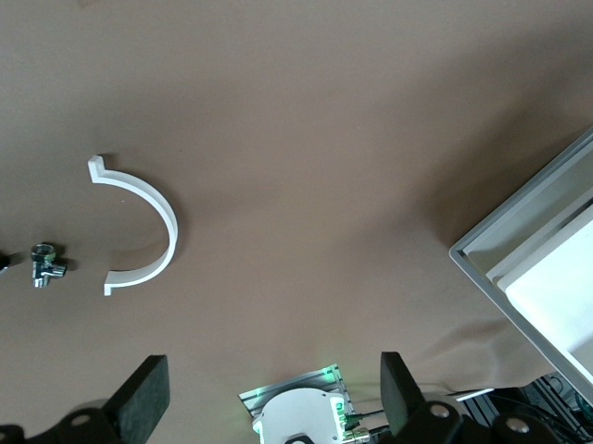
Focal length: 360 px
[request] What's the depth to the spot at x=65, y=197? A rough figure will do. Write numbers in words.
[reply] forty-three centimetres
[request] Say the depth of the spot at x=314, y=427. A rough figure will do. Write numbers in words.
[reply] sixty-three centimetres
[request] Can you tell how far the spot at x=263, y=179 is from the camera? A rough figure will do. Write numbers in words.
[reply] forty-six centimetres
